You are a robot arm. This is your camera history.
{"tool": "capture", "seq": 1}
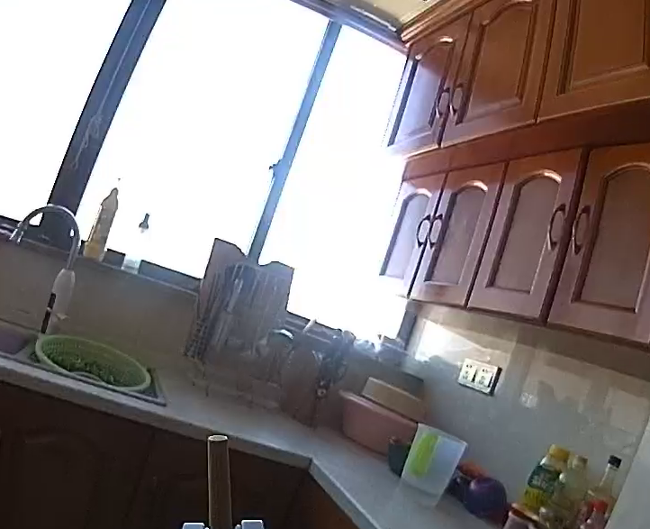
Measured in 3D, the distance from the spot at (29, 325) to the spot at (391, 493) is four feet.
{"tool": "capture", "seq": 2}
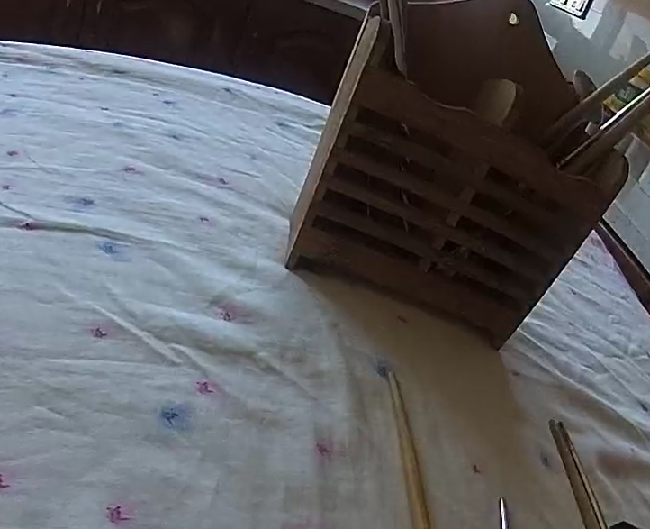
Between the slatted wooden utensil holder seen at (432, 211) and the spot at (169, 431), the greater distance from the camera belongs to the slatted wooden utensil holder seen at (432, 211).
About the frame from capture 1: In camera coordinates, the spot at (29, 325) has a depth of five feet.
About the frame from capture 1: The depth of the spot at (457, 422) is five feet.
